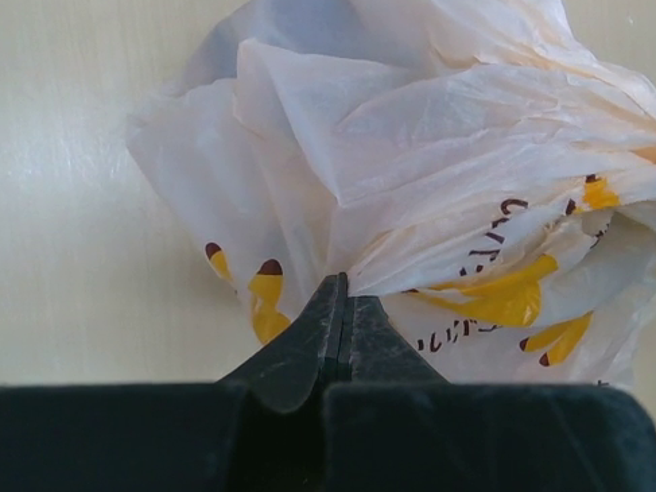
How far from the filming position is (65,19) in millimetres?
265

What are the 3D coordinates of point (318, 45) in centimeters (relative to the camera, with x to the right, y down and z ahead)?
(-0.5, -9.8, 25.5)

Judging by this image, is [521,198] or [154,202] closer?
[521,198]

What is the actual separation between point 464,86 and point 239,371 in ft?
0.37

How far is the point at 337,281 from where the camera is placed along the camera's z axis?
0.14m

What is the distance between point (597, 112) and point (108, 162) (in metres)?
0.23

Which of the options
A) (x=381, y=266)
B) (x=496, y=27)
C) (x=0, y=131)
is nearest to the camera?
(x=381, y=266)

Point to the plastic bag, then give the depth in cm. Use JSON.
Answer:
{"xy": [447, 128], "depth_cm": 15.8}

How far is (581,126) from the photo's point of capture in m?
0.16

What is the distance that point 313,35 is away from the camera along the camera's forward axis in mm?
257

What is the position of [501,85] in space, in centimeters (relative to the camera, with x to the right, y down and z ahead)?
(5.4, -5.0, 15.8)

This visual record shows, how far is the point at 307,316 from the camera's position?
0.11 m

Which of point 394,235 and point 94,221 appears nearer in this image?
point 394,235

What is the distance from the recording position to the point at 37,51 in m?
0.26

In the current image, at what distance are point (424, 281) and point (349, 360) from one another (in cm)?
5.9

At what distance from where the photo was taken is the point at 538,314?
0.17 metres

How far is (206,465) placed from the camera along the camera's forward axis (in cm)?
3.3

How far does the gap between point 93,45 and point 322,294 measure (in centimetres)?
21.4
